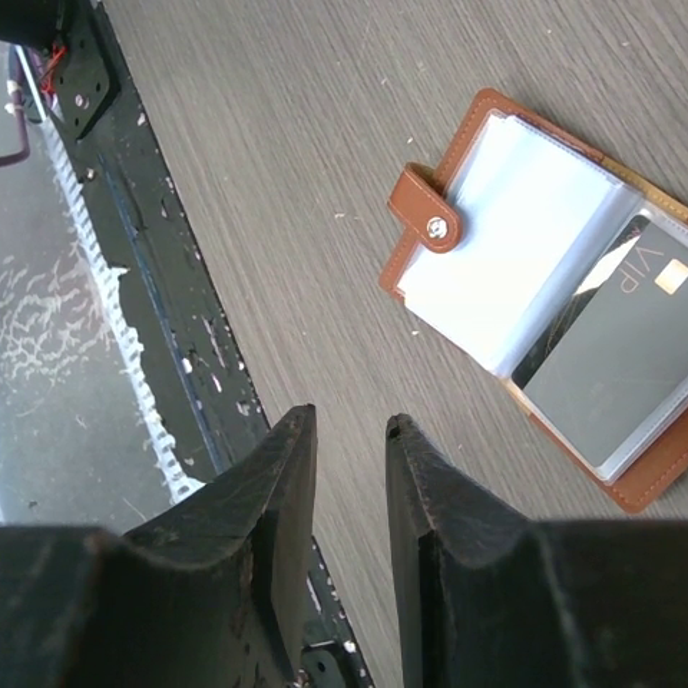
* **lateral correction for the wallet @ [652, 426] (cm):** right 11.1
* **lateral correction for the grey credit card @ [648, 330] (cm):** right 11.0
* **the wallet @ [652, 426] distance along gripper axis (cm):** 4.3
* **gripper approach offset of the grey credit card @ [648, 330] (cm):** 7.1
